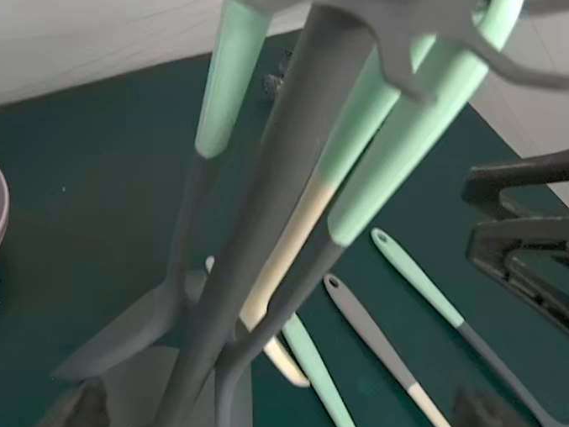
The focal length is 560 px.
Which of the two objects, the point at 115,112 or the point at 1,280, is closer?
the point at 1,280

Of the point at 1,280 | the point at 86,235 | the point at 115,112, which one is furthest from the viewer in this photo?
the point at 115,112

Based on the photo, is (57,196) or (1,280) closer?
(1,280)

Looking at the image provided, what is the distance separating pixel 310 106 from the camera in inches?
5.73

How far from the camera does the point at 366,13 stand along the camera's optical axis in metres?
0.114

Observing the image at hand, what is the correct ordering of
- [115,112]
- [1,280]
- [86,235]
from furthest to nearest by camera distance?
[115,112], [86,235], [1,280]

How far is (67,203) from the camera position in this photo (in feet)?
1.672

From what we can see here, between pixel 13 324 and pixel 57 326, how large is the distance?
32 millimetres

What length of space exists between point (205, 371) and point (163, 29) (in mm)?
411

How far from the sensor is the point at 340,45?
5.08 inches

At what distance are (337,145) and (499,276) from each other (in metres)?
0.075

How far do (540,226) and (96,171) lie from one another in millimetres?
431

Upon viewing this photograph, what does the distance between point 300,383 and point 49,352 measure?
0.647 ft

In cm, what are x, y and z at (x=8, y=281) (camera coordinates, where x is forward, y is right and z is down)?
(46.2, -21.9, 4.7)

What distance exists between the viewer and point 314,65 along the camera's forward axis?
0.136 m

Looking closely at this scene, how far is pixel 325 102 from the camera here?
0.144m

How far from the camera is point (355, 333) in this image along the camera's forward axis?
0.533m

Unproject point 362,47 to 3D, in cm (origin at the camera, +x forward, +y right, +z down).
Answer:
(13.0, 1.9, -3.7)

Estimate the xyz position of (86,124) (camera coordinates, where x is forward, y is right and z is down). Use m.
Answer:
(0.558, -0.198, -0.085)

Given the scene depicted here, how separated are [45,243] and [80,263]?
3.3 cm

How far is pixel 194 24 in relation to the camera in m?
0.624

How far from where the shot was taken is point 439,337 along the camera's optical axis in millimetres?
558

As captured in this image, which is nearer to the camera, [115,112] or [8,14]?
[8,14]
